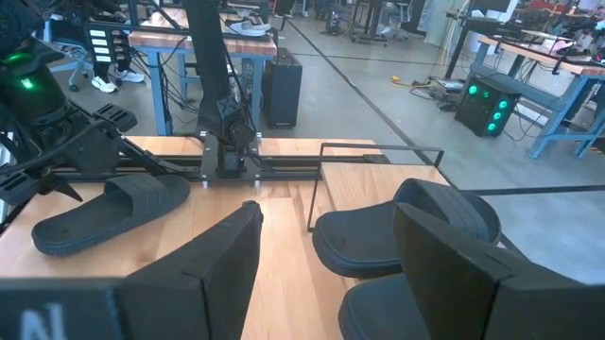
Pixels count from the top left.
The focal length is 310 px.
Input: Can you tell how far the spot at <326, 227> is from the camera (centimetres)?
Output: Roughly 32.3 centimetres
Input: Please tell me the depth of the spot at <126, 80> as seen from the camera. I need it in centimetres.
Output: Roughly 302.3 centimetres
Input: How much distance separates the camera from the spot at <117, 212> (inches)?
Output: Roughly 19.8 inches
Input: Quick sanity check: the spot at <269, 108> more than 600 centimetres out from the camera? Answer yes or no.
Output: No
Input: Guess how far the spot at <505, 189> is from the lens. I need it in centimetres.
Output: Roughly 236.0 centimetres
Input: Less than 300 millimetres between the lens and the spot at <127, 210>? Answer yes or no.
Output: No
